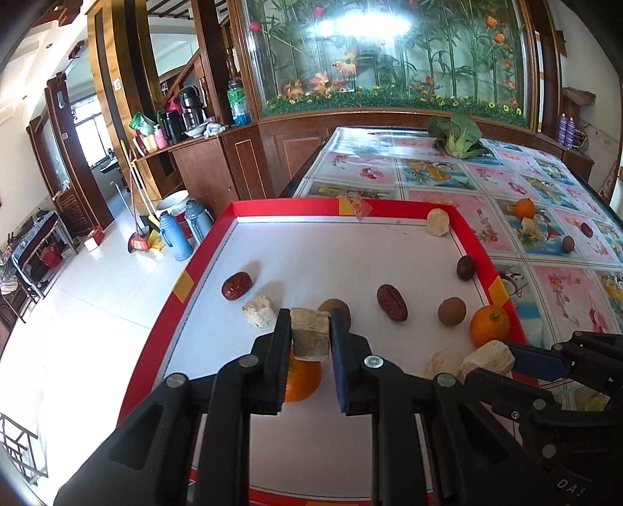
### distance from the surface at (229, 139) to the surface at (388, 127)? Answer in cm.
A straight line from the surface at (229, 139) to the surface at (388, 127) would be 98.0 cm long.

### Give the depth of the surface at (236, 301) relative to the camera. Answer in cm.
From where the picture was taken, the surface at (236, 301) is about 19.1 cm away.

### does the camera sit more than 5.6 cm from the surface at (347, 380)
yes

